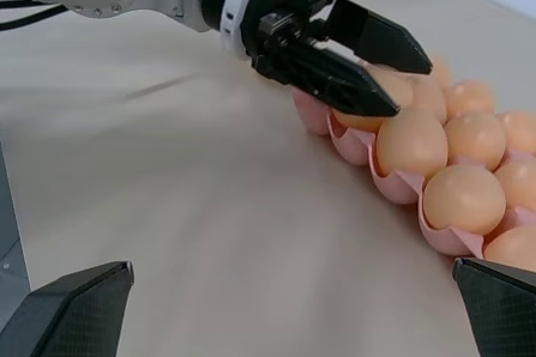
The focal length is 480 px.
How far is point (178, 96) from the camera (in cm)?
36.0
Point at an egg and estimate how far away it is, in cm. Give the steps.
Pixel: (464, 199)
Edges: (425, 193), (505, 202)
Size in the image = sqrt((505 - 425)**2 + (202 - 193)**2) = 81 px
Physical size ~ 3.9 cm
Depth = focal length * physical size / size in the image = 480 * 3.9 / 81 = 23.1 cm
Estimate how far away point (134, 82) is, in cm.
36.8
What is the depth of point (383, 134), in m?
0.27
